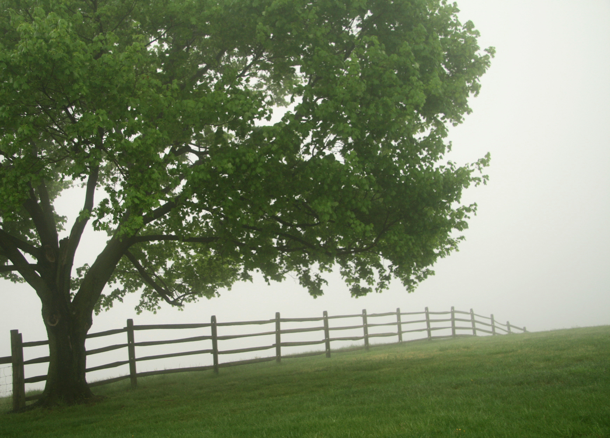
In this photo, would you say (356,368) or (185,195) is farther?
(356,368)

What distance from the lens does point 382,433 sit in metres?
5.41

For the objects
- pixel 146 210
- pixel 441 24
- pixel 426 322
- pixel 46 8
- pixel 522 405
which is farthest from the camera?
pixel 426 322

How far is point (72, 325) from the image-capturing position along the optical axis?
38.9 feet

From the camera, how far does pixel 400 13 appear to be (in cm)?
1203

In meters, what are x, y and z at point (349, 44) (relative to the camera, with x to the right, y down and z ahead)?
(1.23, -4.81, 12.56)

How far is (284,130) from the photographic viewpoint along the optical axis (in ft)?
33.5

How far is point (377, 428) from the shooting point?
18.6 ft

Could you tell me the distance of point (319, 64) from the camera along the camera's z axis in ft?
36.8

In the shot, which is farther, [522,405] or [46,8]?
[46,8]

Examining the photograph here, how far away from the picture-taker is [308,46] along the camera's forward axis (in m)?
12.1

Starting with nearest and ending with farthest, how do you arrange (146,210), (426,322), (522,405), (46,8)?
(522,405), (146,210), (46,8), (426,322)

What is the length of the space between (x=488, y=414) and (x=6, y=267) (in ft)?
39.1

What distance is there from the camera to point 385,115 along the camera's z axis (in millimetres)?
10539

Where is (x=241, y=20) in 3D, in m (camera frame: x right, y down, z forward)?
(-1.66, -5.20, 11.98)

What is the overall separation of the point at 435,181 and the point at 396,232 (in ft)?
5.40

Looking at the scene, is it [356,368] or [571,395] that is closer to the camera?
[571,395]

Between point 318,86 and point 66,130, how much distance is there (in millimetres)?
5801

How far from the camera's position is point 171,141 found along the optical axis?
10727 mm

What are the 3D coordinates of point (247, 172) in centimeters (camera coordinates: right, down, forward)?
(-126, -102, 1006)

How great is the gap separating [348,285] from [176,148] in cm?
655

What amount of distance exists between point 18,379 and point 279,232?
24.7 feet

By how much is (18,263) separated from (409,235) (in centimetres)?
977
